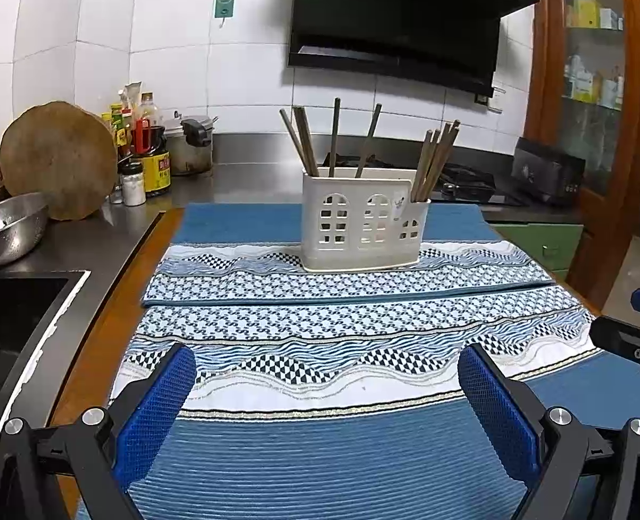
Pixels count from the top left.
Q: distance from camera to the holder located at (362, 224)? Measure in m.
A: 0.463 m, roughly.
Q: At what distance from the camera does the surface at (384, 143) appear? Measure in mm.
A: About 1278 mm.
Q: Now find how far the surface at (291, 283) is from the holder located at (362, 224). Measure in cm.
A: About 12.9 cm apart.
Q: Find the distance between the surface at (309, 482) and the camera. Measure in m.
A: I'd estimate 0.214 m.
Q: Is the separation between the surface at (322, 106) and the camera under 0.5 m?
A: No
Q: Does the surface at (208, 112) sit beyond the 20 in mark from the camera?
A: Yes
